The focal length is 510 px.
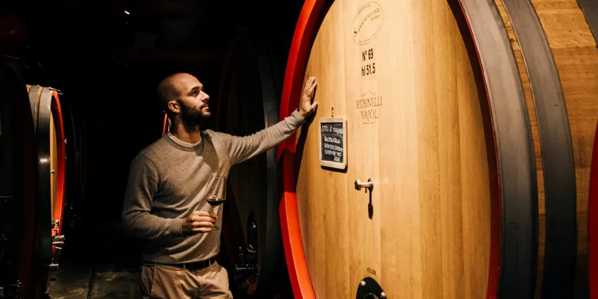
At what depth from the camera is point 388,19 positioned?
134 cm

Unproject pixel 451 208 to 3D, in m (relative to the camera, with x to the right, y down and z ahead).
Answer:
(0.33, 0.13, 1.11)

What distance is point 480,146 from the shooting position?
1.00 m

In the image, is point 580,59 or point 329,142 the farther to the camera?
point 329,142

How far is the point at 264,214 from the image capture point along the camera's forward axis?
2508 millimetres

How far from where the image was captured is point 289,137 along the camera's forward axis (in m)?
2.14

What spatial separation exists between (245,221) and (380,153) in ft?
5.27

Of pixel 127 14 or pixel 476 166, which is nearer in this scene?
pixel 476 166

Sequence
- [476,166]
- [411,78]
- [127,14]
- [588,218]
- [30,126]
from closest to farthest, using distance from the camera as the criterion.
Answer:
1. [588,218]
2. [476,166]
3. [411,78]
4. [30,126]
5. [127,14]

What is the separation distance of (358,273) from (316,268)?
356 mm

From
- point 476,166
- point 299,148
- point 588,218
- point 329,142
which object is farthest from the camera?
point 299,148

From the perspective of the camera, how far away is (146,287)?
241cm

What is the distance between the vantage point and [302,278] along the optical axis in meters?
1.97

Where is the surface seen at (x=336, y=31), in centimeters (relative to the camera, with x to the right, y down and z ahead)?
(12, -39, 170)

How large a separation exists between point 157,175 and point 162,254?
37 centimetres

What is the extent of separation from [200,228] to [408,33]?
126cm

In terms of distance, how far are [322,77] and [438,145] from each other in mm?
771

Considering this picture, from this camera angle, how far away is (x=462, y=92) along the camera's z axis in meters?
1.06

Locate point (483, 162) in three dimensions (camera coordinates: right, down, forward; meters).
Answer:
(0.36, 0.03, 0.99)

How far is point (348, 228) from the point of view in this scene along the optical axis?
165cm

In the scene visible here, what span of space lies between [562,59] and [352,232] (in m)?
0.88

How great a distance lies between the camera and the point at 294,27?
300 cm

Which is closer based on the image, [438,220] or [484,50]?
[484,50]
